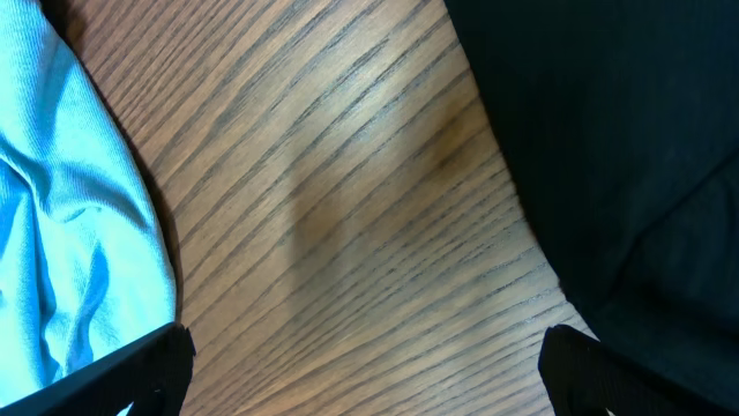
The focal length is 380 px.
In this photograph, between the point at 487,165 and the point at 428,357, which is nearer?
the point at 487,165

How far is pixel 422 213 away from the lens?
15.2cm

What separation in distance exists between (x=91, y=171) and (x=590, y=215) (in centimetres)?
21.0

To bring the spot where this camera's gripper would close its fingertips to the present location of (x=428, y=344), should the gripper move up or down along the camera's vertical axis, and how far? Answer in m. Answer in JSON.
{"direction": "down", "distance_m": 0.028}

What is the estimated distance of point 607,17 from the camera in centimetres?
12.3

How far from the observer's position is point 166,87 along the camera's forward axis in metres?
0.152

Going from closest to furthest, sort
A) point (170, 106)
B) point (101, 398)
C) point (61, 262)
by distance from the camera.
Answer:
1. point (101, 398)
2. point (170, 106)
3. point (61, 262)

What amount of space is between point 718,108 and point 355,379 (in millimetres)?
179

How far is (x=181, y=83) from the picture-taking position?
151 mm

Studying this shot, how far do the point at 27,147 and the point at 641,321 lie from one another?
0.270 metres

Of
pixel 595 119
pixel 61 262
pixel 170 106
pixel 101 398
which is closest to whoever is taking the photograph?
pixel 101 398

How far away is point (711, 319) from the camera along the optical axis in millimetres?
141

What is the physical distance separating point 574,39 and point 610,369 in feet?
0.351

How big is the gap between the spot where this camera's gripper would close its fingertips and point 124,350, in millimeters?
53

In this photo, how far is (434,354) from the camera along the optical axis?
17.0 cm

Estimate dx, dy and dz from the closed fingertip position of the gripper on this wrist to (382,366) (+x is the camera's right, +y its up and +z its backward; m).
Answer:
(0.008, -0.040, -0.080)

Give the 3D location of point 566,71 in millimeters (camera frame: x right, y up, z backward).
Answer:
(70, 47, -129)

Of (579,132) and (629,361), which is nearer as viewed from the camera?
(629,361)

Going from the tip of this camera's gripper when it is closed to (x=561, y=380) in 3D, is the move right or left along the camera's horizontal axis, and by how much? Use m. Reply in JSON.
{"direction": "right", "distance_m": 0.045}

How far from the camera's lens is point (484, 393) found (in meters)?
0.172

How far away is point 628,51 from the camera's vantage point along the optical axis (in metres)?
0.125

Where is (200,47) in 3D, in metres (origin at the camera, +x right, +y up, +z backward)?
(-0.065, 0.062, -0.146)

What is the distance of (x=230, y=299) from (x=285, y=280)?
1.21 inches

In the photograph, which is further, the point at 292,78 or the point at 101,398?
the point at 292,78

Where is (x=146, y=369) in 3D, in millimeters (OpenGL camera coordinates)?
(-45, -33, -76)

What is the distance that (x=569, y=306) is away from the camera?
15.5 centimetres

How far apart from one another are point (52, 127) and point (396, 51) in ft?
0.500
